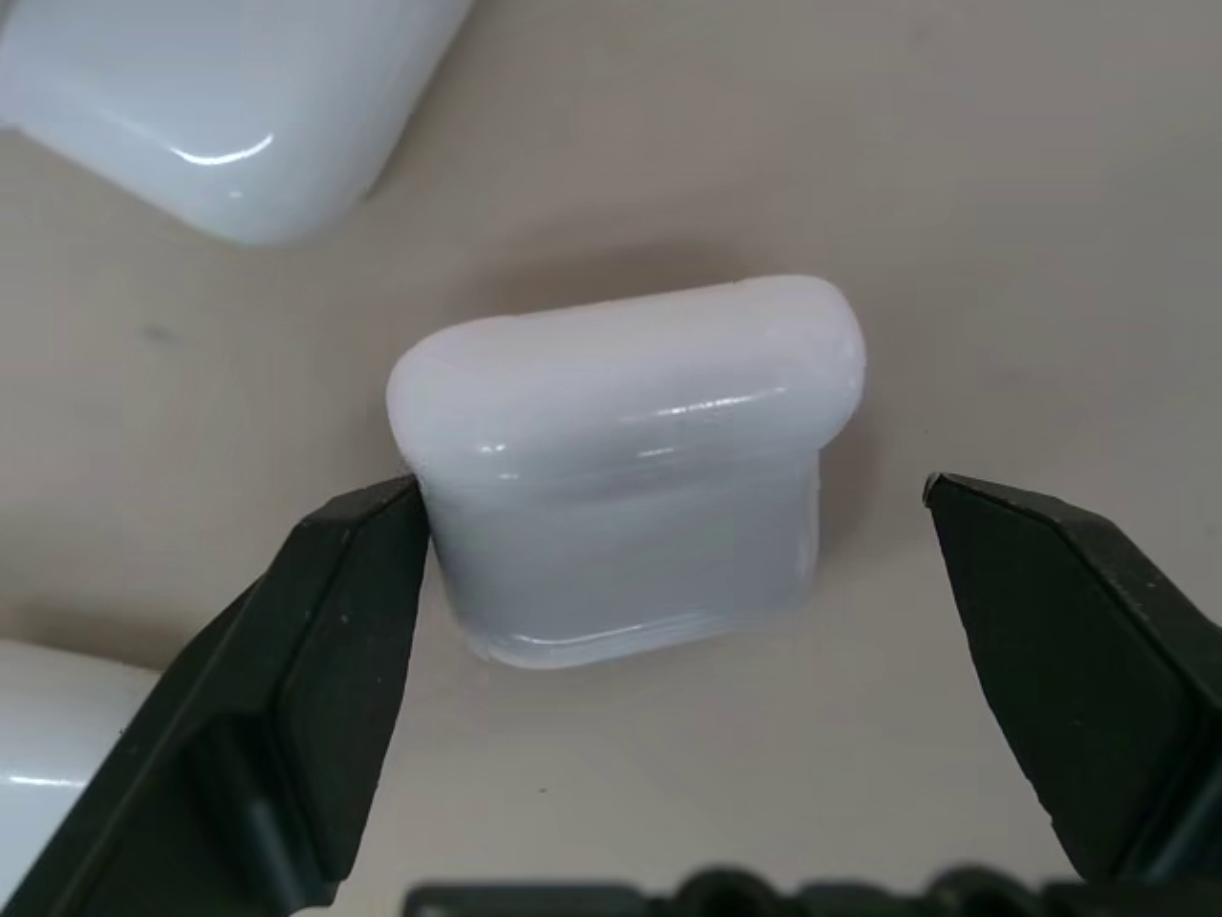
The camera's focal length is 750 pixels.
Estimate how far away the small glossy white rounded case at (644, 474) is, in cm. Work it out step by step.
Physical span ≈ 4.5 cm
Edges: (428, 507), (819, 448)
Apparent span = √((819 − 428)² + (507 − 448)²) = 395 px
Depth = focal length × physical span / apparent span = 750 × 4.5 / 395 = 8.5 cm
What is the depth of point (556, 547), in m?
0.09
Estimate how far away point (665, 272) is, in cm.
8.7
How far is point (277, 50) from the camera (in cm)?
6.2
